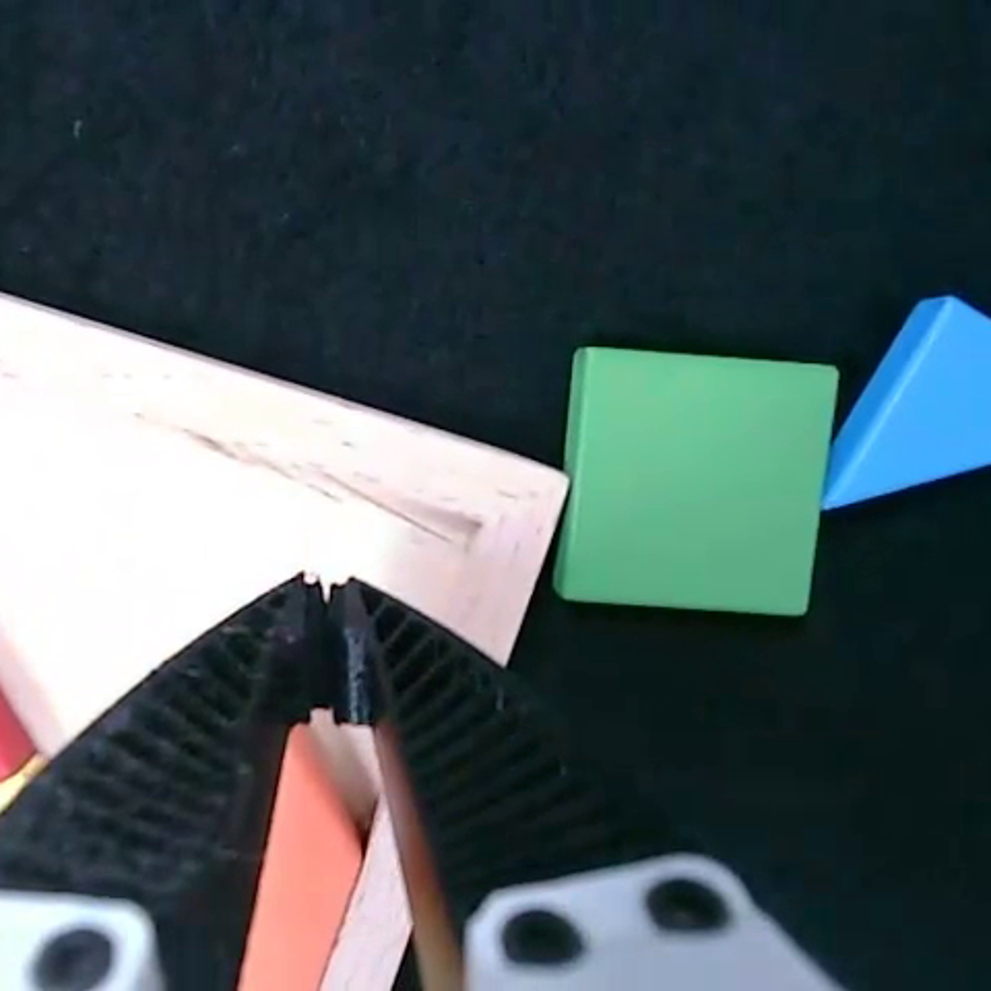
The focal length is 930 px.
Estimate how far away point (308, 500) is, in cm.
13.7
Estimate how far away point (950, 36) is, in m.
0.134
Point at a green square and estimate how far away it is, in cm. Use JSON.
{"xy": [694, 482], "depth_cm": 13.1}
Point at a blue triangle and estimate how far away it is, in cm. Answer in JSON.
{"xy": [944, 403], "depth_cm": 13.2}
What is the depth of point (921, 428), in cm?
13.2
